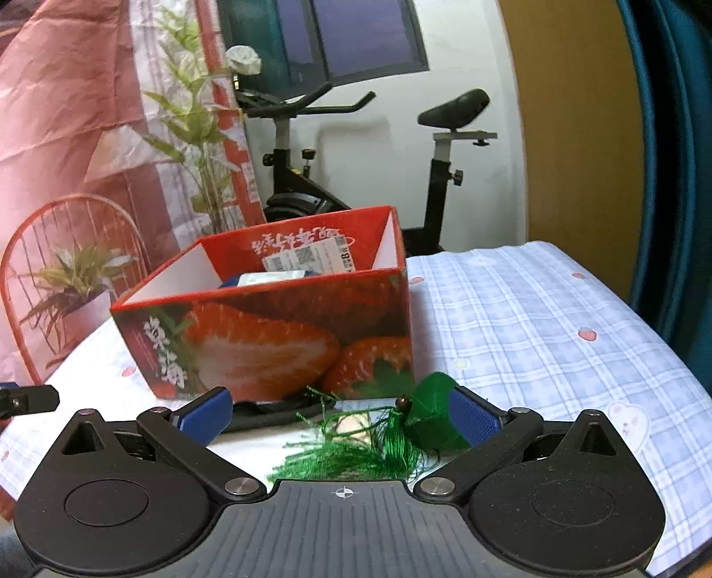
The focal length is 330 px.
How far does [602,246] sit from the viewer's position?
1.878 feet

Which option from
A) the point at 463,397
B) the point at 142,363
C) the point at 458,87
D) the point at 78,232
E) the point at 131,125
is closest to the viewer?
the point at 463,397

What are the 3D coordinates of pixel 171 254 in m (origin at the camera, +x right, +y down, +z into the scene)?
(-0.475, -0.158, 0.841)

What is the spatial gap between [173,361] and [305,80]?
1562mm

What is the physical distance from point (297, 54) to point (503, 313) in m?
1.617

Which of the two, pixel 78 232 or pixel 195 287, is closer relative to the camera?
pixel 195 287

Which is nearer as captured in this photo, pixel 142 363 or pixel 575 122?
pixel 142 363

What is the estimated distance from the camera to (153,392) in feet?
1.158

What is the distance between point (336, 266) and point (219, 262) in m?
0.188

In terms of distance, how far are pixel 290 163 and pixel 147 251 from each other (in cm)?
66.8

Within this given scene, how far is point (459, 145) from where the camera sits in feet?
3.693

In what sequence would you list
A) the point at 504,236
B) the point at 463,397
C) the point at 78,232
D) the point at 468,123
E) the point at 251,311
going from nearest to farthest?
the point at 463,397, the point at 251,311, the point at 78,232, the point at 468,123, the point at 504,236

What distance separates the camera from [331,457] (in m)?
0.207

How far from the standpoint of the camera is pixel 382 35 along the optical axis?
1071 millimetres

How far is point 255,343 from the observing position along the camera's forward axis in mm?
288

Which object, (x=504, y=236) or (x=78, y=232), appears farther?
(x=504, y=236)

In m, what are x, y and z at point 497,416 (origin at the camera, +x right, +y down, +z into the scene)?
(0.048, 0.033, 0.091)

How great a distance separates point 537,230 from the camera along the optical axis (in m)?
0.639

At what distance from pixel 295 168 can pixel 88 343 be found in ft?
3.166

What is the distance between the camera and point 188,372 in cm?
32.2

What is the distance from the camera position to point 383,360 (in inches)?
11.06

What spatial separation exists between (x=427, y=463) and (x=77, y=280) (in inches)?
30.56

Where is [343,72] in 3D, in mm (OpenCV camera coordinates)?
(16, -1099, 1240)
